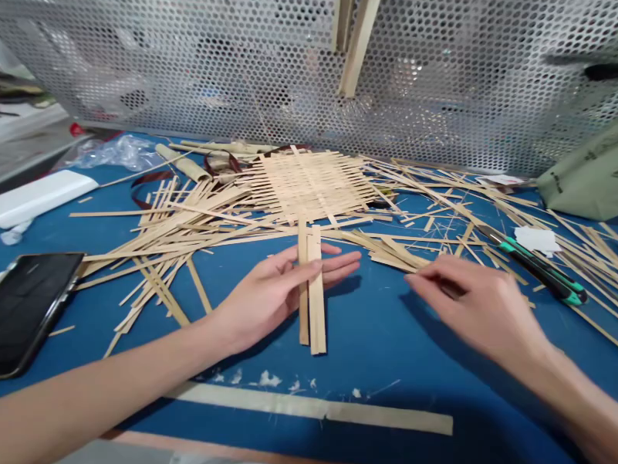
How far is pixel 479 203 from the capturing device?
456 mm

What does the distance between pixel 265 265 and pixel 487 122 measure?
0.527 meters

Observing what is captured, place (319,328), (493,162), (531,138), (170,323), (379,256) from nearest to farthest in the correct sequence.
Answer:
(319,328) → (170,323) → (379,256) → (531,138) → (493,162)

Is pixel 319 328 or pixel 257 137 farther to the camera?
pixel 257 137

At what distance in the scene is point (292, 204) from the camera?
15.97 inches

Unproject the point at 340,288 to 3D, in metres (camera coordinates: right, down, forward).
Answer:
(0.041, 0.097, 0.325)

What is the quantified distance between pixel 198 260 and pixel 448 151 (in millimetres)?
560

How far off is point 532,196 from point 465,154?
0.594ft

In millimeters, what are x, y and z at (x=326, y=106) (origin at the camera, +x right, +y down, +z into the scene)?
(35, -320, 446)

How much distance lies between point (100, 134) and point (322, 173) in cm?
56.8

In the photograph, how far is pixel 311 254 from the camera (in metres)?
0.269

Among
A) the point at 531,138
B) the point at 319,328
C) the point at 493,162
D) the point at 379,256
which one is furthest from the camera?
the point at 493,162

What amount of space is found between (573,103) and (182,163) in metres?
0.696

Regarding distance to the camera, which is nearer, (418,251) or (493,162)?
(418,251)

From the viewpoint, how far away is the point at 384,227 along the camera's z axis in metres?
0.403

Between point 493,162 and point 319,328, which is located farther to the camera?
point 493,162

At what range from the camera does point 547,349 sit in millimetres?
198

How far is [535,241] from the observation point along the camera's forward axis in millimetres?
386

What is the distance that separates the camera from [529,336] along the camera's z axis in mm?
198

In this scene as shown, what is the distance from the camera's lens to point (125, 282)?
326 mm

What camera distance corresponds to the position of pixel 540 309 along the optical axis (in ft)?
1.046

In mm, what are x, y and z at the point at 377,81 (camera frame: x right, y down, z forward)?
(116, -338, 385)

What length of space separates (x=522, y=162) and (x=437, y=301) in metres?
0.516
